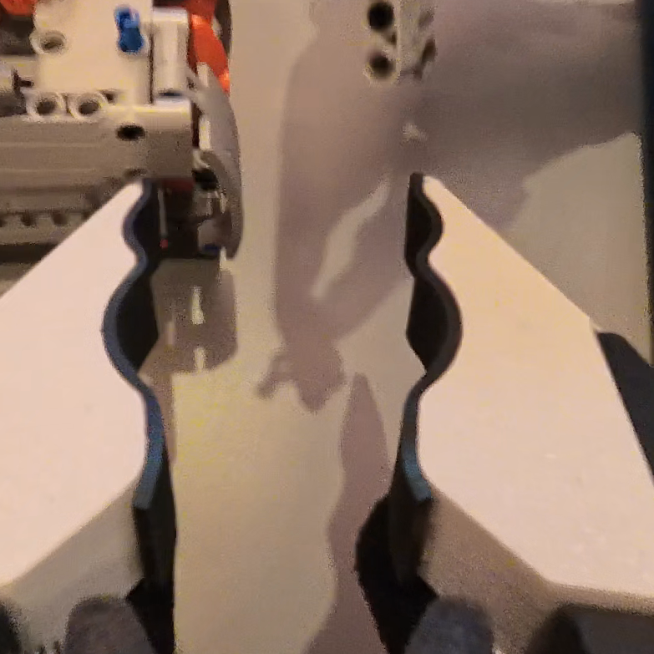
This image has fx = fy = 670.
**Which of pixel <171, 202> and pixel <474, 471> is the camera farther from?**
pixel <171, 202>

**Which of pixel <650, 145> and pixel <651, 473> is the camera farther from?**
pixel <650, 145>

**Which of pixel <549, 563> and pixel <323, 110> is the camera farther from?**
pixel <323, 110>

